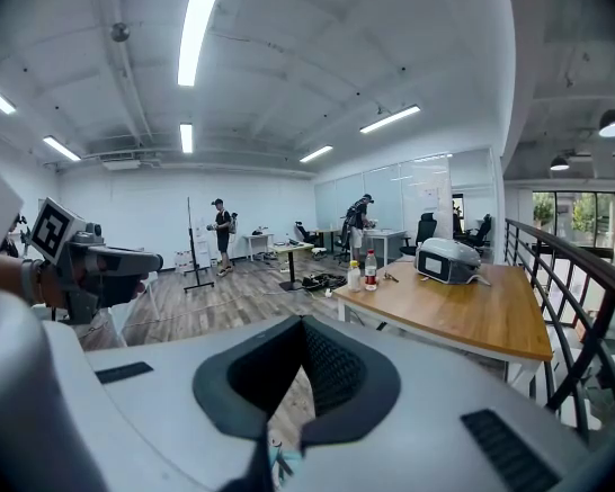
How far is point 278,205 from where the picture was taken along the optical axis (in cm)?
561.9

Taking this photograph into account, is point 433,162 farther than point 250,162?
No

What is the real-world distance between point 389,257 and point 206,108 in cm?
552.4

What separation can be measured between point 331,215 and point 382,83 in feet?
13.19

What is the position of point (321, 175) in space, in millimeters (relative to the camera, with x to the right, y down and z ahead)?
(522, -2592, 5875)

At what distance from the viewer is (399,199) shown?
3782mm

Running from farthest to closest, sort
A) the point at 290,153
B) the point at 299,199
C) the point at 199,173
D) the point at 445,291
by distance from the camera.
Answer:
1. the point at 299,199
2. the point at 290,153
3. the point at 199,173
4. the point at 445,291

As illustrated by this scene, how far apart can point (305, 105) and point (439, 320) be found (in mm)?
4437

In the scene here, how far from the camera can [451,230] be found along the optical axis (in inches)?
115.66

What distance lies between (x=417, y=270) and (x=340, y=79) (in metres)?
3.61

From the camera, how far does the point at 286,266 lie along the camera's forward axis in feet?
14.03

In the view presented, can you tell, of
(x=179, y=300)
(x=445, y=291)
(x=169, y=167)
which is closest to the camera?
(x=445, y=291)

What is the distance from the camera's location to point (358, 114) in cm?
332.6

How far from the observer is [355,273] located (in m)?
0.93

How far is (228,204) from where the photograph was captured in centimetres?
472.8

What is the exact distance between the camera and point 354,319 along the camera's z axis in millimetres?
1904

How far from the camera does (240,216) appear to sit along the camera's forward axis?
4963 mm

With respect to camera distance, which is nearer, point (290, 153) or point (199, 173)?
point (199, 173)

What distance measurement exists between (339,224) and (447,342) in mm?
5084

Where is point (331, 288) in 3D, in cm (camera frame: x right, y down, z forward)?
(39.9, 71.1, 277.3)

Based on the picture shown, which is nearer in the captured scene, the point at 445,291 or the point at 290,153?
the point at 445,291

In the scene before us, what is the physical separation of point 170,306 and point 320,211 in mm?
5267

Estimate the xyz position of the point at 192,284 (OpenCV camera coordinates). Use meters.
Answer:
(-2.445, 0.851, 3.184)
